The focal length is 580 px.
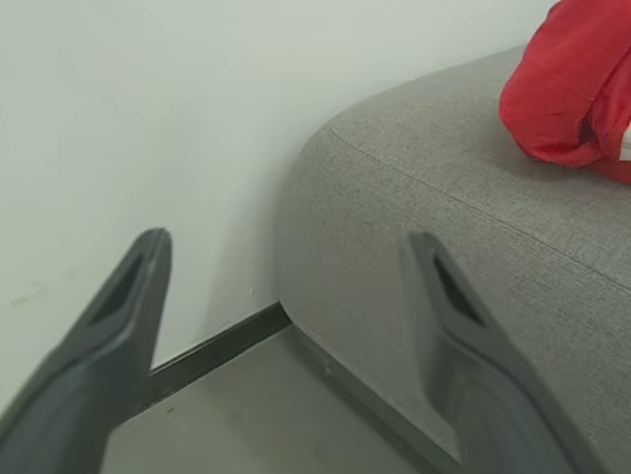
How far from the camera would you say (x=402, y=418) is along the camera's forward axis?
55.4cm

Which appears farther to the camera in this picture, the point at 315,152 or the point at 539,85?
the point at 315,152

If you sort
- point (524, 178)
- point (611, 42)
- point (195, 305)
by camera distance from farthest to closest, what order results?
point (195, 305) > point (524, 178) > point (611, 42)

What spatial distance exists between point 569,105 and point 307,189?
0.799 feet

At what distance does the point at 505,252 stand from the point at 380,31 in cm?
32.1

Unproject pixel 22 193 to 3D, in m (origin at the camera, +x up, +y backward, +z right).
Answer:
(0.033, -0.438, -0.230)

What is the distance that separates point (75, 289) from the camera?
52.1 cm

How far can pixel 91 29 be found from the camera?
41.0cm

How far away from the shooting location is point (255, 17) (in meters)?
0.506

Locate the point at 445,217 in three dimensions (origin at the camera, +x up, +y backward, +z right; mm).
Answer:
(16, -458, 102)

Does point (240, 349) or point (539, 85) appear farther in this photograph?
point (240, 349)

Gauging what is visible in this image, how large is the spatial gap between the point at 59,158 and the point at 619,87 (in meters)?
0.416

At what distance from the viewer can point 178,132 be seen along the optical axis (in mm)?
513

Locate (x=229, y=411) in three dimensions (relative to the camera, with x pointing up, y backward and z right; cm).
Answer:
(-19.4, -65.4, -9.6)

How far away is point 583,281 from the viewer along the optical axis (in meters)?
0.395

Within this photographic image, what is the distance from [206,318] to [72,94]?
1.070ft

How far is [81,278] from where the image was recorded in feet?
1.703

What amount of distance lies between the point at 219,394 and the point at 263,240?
0.600ft

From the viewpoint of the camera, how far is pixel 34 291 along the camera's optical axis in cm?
49.1

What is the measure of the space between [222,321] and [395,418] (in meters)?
0.237

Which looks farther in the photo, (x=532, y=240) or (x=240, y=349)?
(x=240, y=349)

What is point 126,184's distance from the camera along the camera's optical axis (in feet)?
1.648

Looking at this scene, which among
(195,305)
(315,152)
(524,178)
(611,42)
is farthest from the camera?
(195,305)
